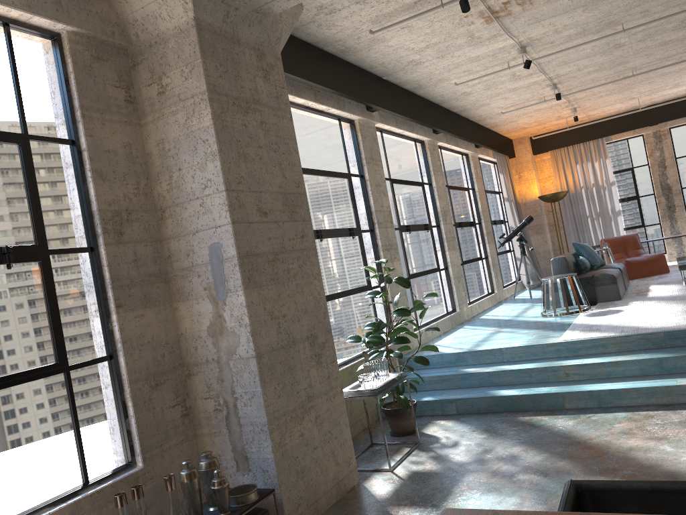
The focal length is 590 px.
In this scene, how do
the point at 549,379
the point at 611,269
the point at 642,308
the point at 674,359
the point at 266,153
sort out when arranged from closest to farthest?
the point at 266,153, the point at 674,359, the point at 549,379, the point at 642,308, the point at 611,269

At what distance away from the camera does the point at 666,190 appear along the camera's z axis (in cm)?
1214

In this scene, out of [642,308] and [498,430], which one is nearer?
[498,430]

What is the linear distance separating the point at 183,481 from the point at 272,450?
0.59m

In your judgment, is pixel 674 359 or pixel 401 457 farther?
pixel 674 359

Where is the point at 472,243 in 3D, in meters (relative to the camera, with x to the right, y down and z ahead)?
(2.19, -0.24, 10.02)

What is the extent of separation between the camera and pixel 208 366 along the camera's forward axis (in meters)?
3.67

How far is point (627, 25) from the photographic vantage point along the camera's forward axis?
679 centimetres

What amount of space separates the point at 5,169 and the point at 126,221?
717mm

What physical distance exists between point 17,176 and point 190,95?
1082mm

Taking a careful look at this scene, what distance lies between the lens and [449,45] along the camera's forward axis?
6355 millimetres

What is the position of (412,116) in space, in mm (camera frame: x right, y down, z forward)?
(893, -1817, 7655)

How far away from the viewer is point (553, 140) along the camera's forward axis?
42.4ft

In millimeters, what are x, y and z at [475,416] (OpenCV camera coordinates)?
(1198, 1428, 5353)

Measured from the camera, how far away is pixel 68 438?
10.1 ft

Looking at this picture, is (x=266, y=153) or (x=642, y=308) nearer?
(x=266, y=153)

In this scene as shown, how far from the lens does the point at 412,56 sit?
6474 millimetres

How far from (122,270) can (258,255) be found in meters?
0.80

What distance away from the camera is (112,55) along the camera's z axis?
369 cm

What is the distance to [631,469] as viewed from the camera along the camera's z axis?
11.8ft

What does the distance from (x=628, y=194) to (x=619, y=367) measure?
857cm

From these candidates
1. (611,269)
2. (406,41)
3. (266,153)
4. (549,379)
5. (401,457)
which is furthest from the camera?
(611,269)

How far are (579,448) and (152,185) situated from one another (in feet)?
11.1
